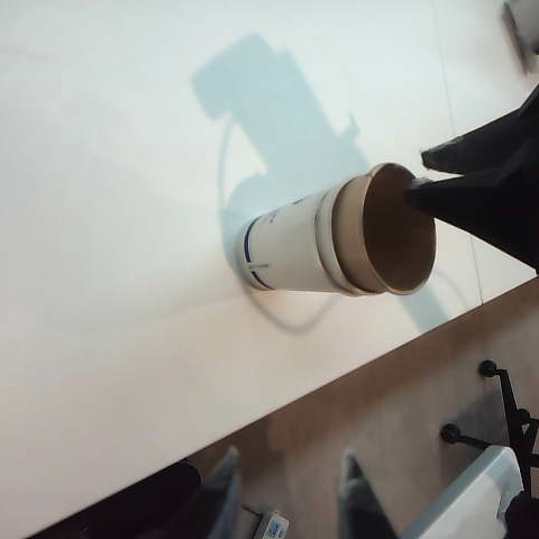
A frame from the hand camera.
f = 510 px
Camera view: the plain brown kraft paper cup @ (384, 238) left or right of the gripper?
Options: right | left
right
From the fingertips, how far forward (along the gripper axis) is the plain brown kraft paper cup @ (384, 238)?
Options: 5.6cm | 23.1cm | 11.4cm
23.1cm
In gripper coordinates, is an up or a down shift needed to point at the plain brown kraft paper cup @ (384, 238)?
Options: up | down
down
